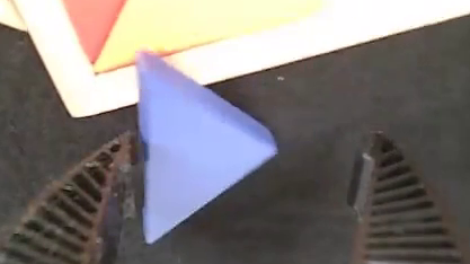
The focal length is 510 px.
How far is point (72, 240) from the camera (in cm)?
9.2
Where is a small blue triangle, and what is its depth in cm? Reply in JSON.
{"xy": [203, 144], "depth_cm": 12.3}
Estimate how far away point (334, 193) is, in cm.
14.5
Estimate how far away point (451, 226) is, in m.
0.091
